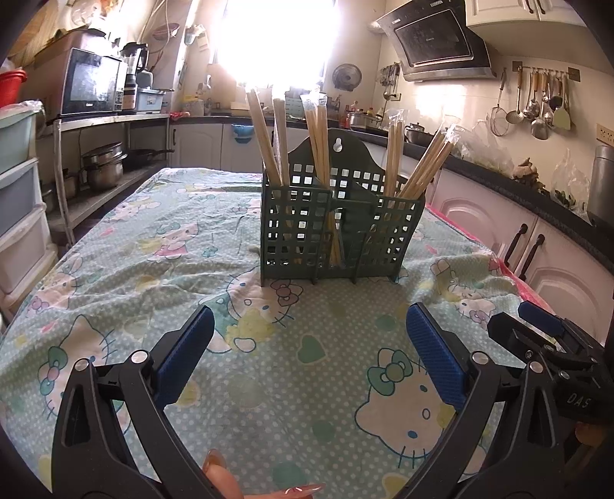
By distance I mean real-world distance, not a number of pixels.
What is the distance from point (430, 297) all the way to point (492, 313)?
109mm

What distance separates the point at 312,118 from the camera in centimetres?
24.3

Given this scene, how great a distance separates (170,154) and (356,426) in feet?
6.245

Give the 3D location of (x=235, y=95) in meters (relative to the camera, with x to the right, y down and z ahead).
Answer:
(-0.659, -1.395, 1.814)

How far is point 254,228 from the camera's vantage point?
35.1 centimetres

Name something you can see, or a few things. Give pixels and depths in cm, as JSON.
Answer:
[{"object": "teal patterned cloth", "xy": [154, 245], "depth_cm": 26.8}, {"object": "dark green lattice utensil holder", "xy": [338, 233], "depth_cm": 24.5}]

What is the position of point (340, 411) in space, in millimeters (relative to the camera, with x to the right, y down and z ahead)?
(24, 114, 133)

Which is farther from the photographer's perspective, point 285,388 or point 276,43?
point 276,43

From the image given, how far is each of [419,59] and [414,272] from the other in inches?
68.65

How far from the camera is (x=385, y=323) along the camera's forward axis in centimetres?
21.2

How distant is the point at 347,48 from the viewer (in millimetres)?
1767

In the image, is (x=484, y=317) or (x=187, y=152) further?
(x=187, y=152)

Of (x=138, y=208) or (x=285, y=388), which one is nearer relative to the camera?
(x=285, y=388)

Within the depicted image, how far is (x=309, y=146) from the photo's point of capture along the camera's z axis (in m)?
0.256

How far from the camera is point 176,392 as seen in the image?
6.3 cm

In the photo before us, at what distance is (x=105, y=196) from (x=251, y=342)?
1067 millimetres

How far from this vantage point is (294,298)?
0.759ft

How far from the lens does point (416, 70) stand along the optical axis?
49.25 inches
